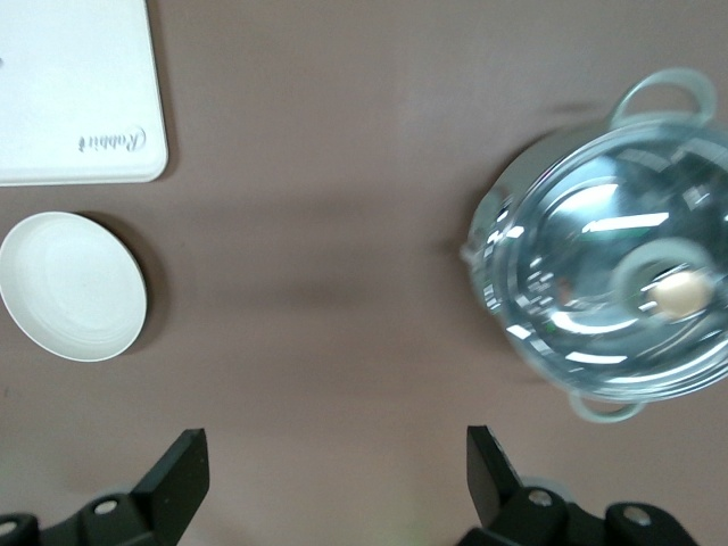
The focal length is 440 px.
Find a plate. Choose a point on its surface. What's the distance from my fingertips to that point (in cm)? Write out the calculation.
Where the fingertips would meet: at (337, 435), depth ≈ 16.4 cm
Plate: at (72, 283), depth ≈ 57.9 cm
Ahead = object depth − fingertip depth = 57.9 − 16.4 = 41.5 cm
Right of the fingertips ≈ -38.0 cm
Down from the fingertips ≈ -4.8 cm
Straight-line distance = √(ahead² + right² + down²) = √(41.5² + (-38.0)² + (-4.8)²) = 56.5 cm
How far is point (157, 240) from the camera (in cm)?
54.7
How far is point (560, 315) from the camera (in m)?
0.42
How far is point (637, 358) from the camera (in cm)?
41.2
